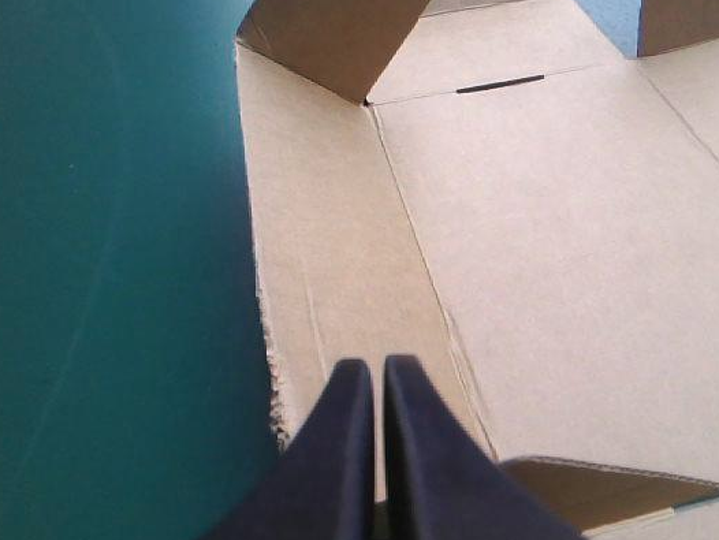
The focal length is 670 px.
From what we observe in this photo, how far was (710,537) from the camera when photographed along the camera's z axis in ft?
0.82

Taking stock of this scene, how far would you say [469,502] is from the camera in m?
0.07

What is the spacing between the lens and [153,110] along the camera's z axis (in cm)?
44.5

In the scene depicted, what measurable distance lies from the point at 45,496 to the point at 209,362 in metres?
0.08

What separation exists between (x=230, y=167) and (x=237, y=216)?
0.143 ft

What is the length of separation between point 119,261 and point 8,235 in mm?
71

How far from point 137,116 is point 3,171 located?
8.6 centimetres

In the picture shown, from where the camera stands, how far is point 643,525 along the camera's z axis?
0.26 metres

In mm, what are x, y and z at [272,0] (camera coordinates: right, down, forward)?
(-46, -143, 351)

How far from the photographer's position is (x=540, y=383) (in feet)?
0.97

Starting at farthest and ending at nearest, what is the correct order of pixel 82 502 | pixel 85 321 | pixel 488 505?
pixel 85 321 → pixel 82 502 → pixel 488 505

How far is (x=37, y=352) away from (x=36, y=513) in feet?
0.26

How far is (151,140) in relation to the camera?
1.393ft

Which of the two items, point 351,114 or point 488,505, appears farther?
point 351,114

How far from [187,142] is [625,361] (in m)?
0.28

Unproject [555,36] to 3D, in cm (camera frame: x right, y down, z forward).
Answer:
(14.0, -16.7, 47.4)

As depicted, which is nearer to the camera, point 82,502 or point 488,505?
point 488,505

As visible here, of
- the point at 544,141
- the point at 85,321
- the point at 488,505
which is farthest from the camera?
the point at 544,141

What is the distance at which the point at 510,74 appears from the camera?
0.45 metres

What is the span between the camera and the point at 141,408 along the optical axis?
0.990 feet

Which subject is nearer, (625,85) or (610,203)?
(610,203)

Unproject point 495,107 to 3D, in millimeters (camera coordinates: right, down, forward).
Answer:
(87, -104, 425)

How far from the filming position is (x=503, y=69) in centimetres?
45.2
